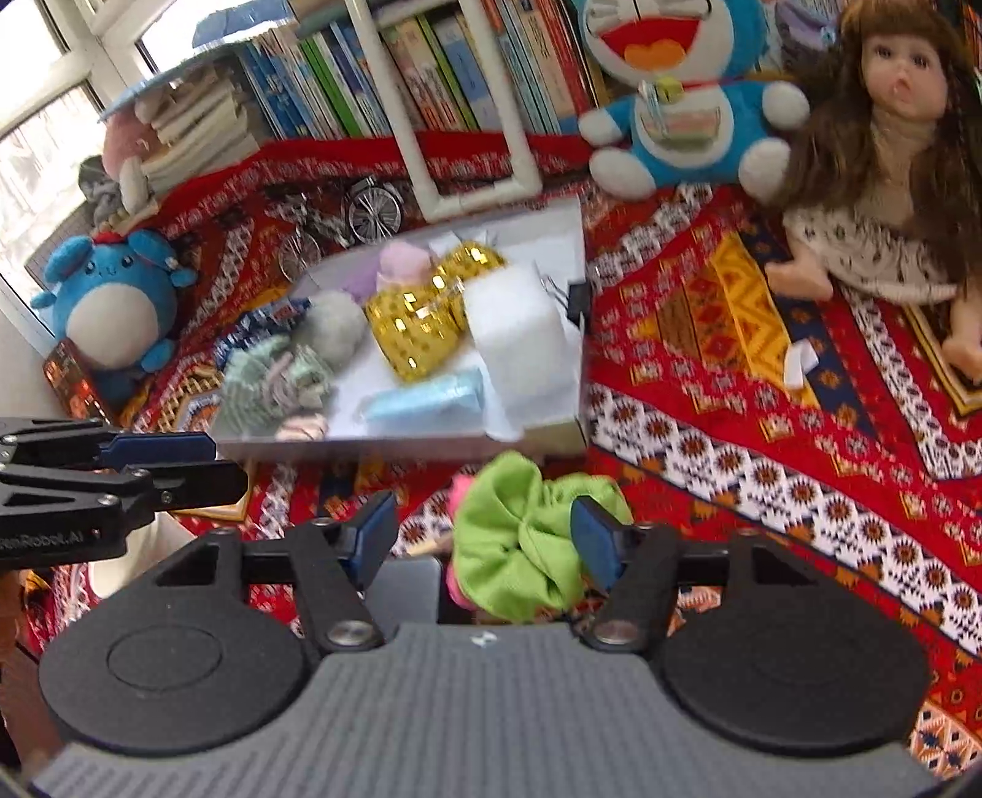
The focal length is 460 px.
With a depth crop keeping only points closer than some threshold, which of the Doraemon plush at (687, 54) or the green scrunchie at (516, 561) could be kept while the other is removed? The green scrunchie
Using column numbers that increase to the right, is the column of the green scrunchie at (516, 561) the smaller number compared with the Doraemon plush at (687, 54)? Yes
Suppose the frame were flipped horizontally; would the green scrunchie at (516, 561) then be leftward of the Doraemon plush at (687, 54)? No
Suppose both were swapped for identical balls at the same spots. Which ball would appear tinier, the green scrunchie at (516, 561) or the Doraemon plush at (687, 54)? The Doraemon plush
